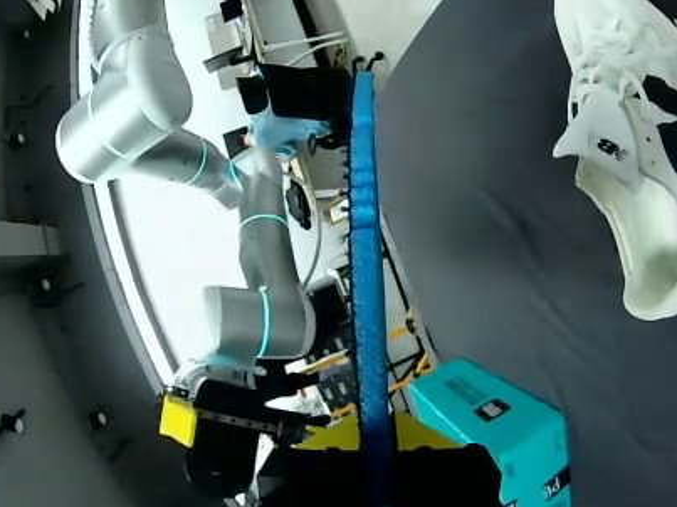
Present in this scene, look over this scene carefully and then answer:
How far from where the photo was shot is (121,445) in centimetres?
258.7

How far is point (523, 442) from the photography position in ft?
1.482

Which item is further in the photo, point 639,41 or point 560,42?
point 560,42

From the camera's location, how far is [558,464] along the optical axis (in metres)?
0.463

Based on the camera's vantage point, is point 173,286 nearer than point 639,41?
No

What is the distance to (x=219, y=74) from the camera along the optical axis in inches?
120.66

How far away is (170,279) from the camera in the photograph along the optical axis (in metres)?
3.144

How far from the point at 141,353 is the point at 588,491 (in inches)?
125.90

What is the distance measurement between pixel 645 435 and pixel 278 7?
4.407 metres

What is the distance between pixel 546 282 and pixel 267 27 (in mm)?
3946

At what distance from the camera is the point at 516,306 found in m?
0.533

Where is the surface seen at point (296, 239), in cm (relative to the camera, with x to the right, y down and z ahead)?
(-39.7, -13.6, 333.5)

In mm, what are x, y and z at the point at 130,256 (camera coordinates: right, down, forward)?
(-2007, -8, 2988)

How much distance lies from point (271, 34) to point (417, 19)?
2.255 metres

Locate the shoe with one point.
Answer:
[645, 185]

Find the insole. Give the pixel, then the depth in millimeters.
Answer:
(362,287), 83 millimeters

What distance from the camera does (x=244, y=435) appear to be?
286 mm

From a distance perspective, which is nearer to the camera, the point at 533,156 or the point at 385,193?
the point at 533,156

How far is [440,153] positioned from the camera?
0.604 meters
